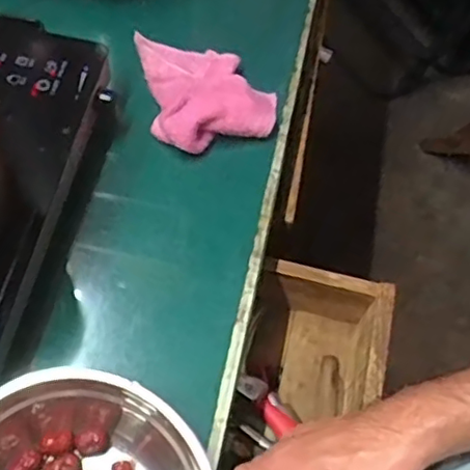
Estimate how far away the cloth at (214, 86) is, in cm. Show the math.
Endpoints: (151, 95), (275, 95)
Actual size ≈ 14.5 cm
Apparent size = 275 − 151 = 124 px
Focal length ≈ 640 px
Distance = focal length × actual size ÷ apparent size = 640 × 14.5 ÷ 124 = 74.8 cm
